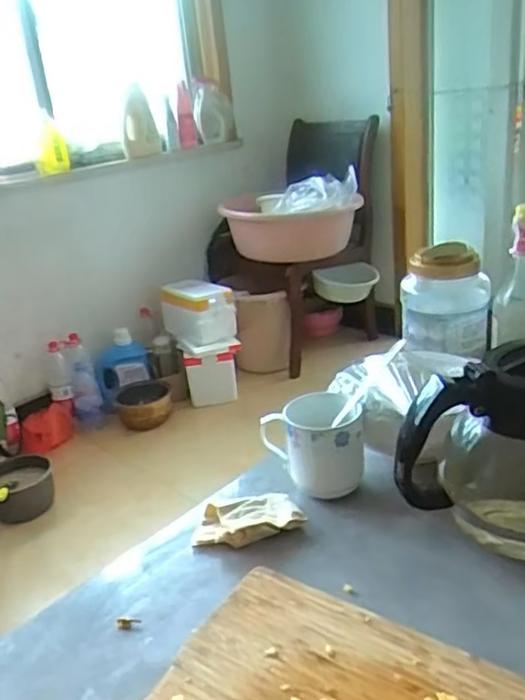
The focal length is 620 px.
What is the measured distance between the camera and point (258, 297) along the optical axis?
7.205ft

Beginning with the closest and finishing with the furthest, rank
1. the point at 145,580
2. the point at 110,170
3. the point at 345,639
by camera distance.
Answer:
1. the point at 345,639
2. the point at 145,580
3. the point at 110,170

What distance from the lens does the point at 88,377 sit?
206.5 centimetres

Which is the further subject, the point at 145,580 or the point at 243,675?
the point at 145,580

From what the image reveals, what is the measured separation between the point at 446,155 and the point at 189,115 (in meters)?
0.96

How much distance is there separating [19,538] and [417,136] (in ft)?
6.44

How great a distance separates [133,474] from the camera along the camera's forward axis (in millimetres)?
1825

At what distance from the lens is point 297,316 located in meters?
2.43

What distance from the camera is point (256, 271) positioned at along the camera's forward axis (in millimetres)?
2227

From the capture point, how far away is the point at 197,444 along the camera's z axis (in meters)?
1.93

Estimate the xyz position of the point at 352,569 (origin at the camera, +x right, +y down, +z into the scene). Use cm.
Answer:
(8.0, 19.6, 55.6)

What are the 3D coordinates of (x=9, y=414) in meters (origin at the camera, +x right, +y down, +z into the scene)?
(-0.777, 0.199, 1.887)

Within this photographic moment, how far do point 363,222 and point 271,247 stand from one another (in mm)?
398

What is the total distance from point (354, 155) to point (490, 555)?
2.24 m

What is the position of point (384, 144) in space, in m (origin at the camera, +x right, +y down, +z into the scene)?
(0.479, -0.808, 2.482)

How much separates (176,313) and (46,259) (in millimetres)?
451

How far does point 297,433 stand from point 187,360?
4.803ft

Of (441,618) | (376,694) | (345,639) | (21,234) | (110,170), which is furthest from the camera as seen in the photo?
(110,170)

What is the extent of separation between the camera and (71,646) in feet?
1.65

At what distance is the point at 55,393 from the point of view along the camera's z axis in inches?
79.33

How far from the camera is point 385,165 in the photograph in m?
2.52

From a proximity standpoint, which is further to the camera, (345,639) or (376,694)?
(345,639)

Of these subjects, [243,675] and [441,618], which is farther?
[441,618]
